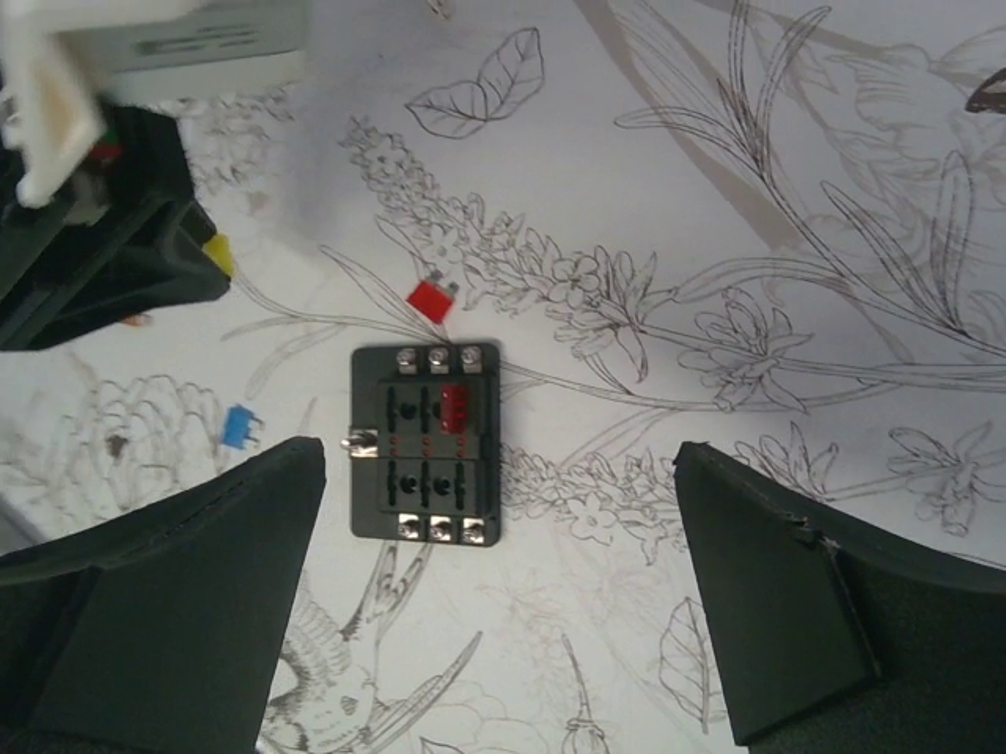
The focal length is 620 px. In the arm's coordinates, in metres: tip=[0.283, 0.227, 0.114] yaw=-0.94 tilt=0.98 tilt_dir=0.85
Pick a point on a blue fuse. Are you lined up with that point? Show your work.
Blue fuse: at (242, 423)
Going straight down, the gripper lands at: (576, 441)
Gap right in the picture ≈ -0.168 m
Gap up in the picture ≈ 0.006 m
Picture right, in the arm's axes = (cos(yaw), sin(yaw)) = (cos(-0.94), sin(-0.94)) = (0.590, -0.808)
Picture up, in the arm's axes = (-sin(yaw), cos(yaw)) = (0.808, 0.590)
Move = gap right * picture right + gap up * picture up = -0.168 * (0.590, -0.808) + 0.006 * (0.808, 0.590) = (-0.094, 0.139) m
New position = tip + move = (0.283, 0.227) + (-0.094, 0.139) = (0.189, 0.366) m
Length of the move = sqrt((-0.094)^2 + 0.139^2) = 0.168 m
Lined up (within 0.02 m)? 0.168 >= 0.02, so no
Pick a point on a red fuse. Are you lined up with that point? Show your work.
Red fuse: at (451, 393)
Going straight down, the gripper lands at: (576, 441)
Gap right in the picture ≈ -0.042 m
Gap up in the picture ≈ 0.018 m
Picture right, in the arm's axes = (cos(yaw), sin(yaw)) = (cos(-0.94), sin(-0.94)) = (0.590, -0.808)
Picture up, in the arm's axes = (-sin(yaw), cos(yaw)) = (0.808, 0.590)
Move = gap right * picture right + gap up * picture up = -0.042 * (0.590, -0.808) + 0.018 * (0.808, 0.590) = (-0.010, 0.045) m
New position = tip + move = (0.283, 0.227) + (-0.010, 0.045) = (0.273, 0.272) m
Length of the move = sqrt((-0.010)^2 + 0.045^2) = 0.046 m
Lined up (within 0.02 m)? 0.046 >= 0.02, so no
